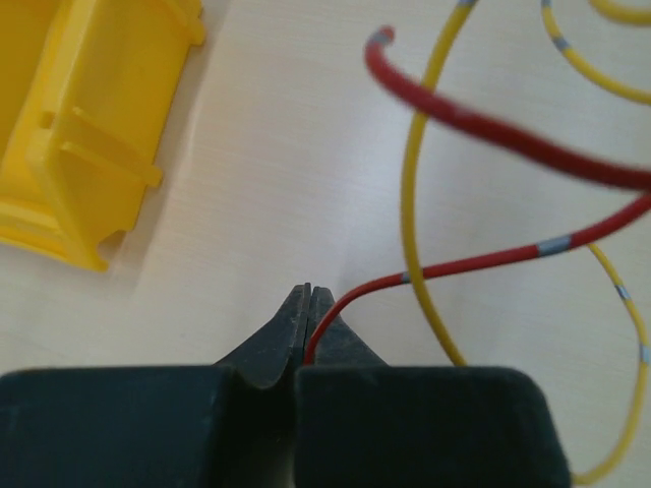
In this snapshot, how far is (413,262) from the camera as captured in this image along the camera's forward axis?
7.54 inches

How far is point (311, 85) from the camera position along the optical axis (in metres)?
0.221

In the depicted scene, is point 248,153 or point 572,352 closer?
point 572,352

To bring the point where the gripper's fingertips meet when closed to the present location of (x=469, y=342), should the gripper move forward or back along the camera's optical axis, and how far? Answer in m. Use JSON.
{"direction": "forward", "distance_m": 0.041}

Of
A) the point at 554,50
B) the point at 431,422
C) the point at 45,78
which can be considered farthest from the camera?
the point at 45,78

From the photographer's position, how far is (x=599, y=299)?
0.186 metres

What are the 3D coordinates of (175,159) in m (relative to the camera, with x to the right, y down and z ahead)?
(-0.087, -0.052, 0.226)

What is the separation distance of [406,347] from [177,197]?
5.81 inches

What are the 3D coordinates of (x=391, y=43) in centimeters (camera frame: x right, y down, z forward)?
(3.5, -11.4, 21.8)

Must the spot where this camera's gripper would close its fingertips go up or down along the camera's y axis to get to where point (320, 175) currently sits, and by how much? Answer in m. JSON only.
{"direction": "up", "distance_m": 0.056}

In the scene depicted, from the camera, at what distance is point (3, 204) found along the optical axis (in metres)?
0.188

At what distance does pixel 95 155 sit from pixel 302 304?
0.117 meters

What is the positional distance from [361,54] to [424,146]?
0.211ft

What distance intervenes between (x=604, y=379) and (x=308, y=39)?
231 mm

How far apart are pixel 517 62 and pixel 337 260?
0.141 meters

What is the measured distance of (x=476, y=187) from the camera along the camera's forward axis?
201 millimetres

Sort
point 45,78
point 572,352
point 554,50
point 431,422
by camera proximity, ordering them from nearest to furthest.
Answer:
1. point 431,422
2. point 572,352
3. point 554,50
4. point 45,78

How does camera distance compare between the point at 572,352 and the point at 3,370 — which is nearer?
the point at 572,352

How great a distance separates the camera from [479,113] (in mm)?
202

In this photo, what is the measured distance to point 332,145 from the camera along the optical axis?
21.4 cm

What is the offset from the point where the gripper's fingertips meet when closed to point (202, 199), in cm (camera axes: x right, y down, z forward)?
(-6.4, -4.4, 7.1)

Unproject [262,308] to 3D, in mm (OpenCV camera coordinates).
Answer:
(-34, 31, 207)

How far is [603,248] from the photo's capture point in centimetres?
18.9

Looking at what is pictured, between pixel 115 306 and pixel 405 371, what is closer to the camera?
pixel 405 371

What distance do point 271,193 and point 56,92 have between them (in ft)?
0.335

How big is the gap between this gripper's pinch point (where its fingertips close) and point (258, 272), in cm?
6.8

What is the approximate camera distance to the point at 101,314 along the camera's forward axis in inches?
8.61
